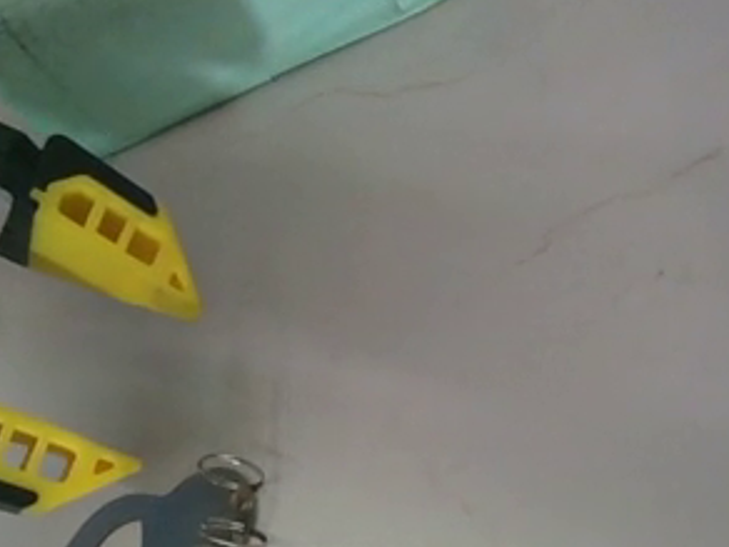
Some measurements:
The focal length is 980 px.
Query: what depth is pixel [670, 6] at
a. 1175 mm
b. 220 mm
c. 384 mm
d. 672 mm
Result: c
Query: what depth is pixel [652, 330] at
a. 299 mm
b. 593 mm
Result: a
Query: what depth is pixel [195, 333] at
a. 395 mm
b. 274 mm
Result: a
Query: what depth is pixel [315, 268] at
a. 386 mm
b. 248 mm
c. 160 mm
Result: a
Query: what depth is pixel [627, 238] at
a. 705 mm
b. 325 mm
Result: b
